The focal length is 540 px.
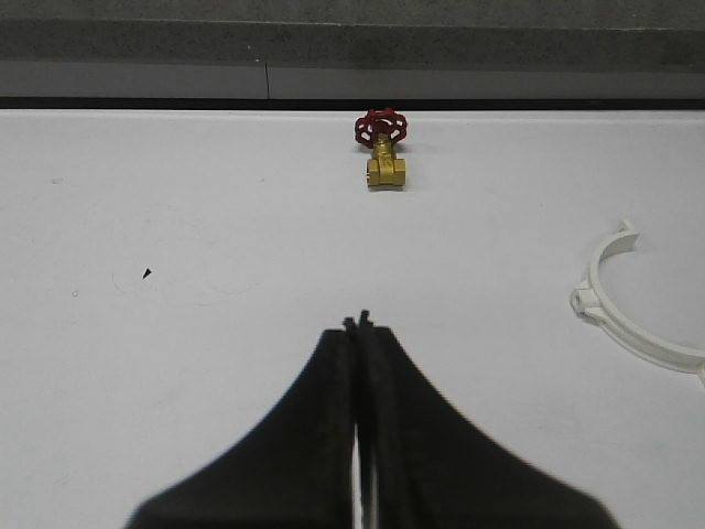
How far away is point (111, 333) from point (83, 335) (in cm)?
1.9

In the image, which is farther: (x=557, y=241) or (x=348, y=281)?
(x=557, y=241)

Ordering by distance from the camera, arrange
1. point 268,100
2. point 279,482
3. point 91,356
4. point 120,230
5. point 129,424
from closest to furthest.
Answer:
1. point 279,482
2. point 129,424
3. point 91,356
4. point 120,230
5. point 268,100

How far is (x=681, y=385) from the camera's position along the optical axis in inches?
14.45

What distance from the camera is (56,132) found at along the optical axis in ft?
1.77

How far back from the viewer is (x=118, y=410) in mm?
342

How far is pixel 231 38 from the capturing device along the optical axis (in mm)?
519

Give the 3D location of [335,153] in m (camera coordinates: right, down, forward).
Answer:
(-0.018, -0.085, 0.534)

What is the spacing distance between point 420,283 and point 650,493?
196 mm

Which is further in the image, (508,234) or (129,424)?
(508,234)

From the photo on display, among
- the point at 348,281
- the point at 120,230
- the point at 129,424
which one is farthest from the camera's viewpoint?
the point at 120,230

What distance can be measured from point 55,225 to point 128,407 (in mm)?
191

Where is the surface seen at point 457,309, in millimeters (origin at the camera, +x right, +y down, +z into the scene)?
(78, 52, 407)

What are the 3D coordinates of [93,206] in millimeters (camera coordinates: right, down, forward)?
(-224, -29, 469)

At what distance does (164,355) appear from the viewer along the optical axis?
0.37 meters

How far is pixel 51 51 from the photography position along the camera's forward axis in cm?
52.2

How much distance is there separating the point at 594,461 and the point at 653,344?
96 millimetres

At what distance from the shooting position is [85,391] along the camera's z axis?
34.9cm

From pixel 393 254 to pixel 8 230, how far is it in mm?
316

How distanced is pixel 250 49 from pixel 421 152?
0.640 ft

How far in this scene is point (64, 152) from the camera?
0.52 meters

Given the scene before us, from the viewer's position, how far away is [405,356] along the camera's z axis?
107 mm

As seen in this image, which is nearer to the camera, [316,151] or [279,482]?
[279,482]
